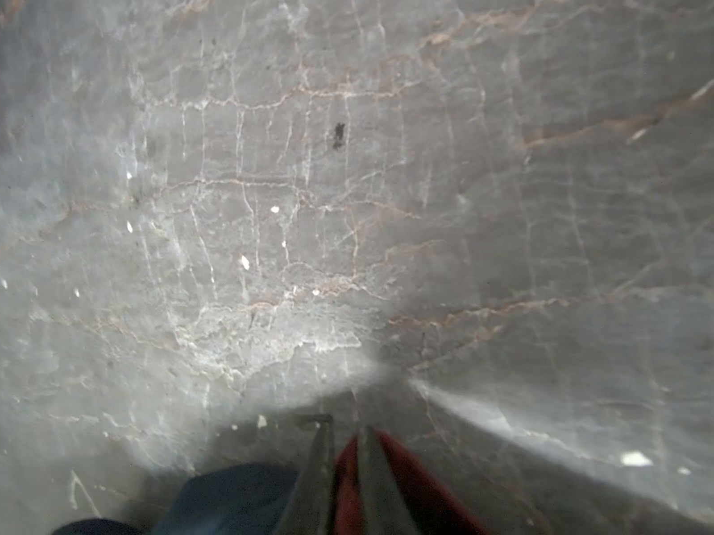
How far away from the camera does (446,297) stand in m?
0.108

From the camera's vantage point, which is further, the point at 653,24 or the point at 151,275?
the point at 151,275

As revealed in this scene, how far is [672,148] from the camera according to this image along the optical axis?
0.088 meters

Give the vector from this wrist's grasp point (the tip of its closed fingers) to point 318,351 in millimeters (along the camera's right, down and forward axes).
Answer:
(-12, -18, 31)

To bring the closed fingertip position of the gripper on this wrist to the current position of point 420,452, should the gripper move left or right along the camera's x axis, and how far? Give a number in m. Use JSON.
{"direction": "right", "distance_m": 0.029}

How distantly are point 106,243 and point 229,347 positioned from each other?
0.293 feet

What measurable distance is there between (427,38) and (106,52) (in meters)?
0.156

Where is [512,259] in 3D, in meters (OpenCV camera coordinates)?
(0.052, -0.002, 0.102)

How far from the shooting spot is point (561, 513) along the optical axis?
10.4 centimetres

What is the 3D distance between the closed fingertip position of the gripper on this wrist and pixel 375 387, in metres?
0.028

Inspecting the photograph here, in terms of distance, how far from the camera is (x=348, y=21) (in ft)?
0.360

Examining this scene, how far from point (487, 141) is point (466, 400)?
0.085 metres

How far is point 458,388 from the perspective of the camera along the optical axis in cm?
11.0

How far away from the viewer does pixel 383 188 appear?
0.366 feet

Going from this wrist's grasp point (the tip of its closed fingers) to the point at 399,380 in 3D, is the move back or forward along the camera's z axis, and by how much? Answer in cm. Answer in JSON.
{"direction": "forward", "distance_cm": 2.2}

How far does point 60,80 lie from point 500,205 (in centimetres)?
22.6

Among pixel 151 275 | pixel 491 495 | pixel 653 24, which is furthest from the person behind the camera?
pixel 151 275

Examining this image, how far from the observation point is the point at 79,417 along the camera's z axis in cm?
17.5

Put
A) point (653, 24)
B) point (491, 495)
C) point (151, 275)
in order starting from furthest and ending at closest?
point (151, 275) → point (491, 495) → point (653, 24)

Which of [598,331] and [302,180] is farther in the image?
[302,180]

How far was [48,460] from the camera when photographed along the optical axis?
0.188 meters

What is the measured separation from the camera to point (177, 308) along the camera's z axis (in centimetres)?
14.5

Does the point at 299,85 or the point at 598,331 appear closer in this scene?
the point at 598,331

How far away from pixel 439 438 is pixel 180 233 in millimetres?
140

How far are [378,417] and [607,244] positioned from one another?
96mm

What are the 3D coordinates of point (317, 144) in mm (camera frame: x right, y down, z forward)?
(-16, -45, 117)

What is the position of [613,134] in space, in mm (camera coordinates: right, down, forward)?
(76, -37, 91)
